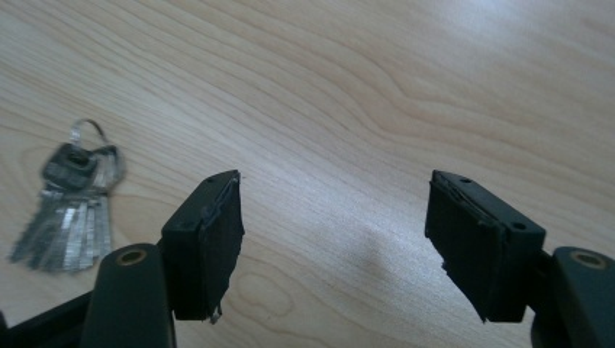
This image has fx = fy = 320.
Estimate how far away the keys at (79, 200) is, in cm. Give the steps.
Actual size ~ 6.4 cm
Edges: (52, 272), (104, 135)
Size in pixels = sqrt((104 - 52)**2 + (272 - 135)**2) = 147 px
Distance = focal length * actual size / size in pixels = 320 * 6.4 / 147 = 13.9 cm
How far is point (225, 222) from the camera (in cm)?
8.4
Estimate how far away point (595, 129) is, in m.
0.163
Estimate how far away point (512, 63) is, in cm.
17.7
